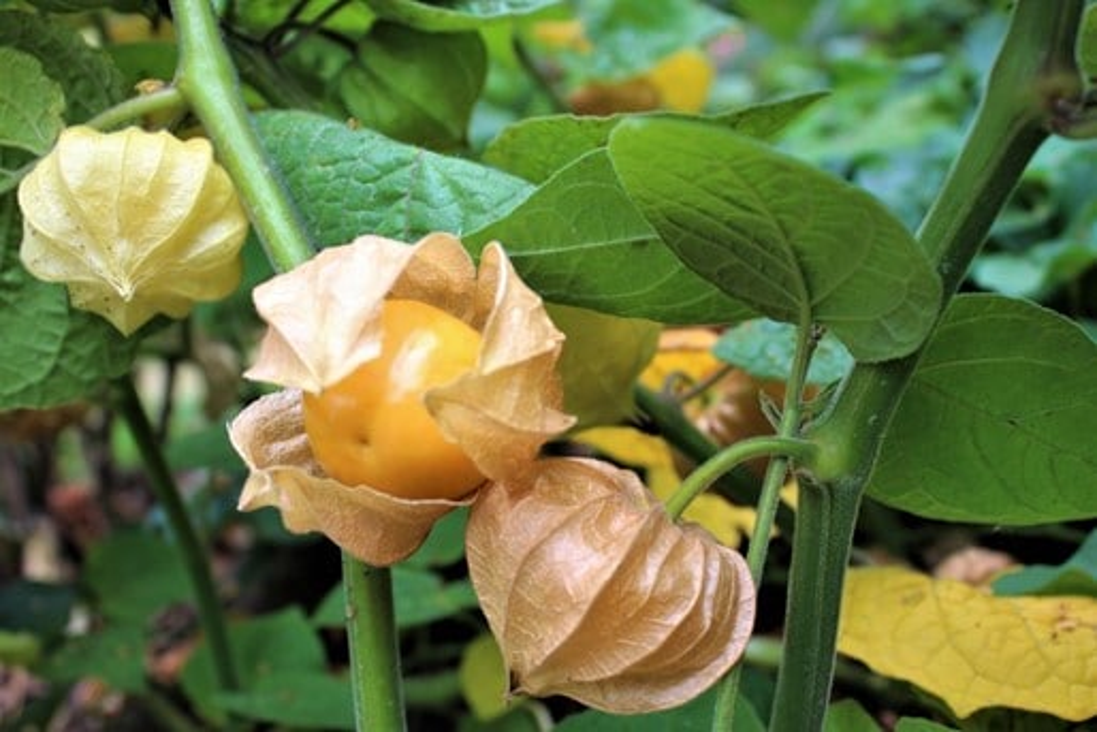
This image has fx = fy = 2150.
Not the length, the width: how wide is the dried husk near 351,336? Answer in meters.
0.040
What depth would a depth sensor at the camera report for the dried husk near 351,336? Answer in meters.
0.231
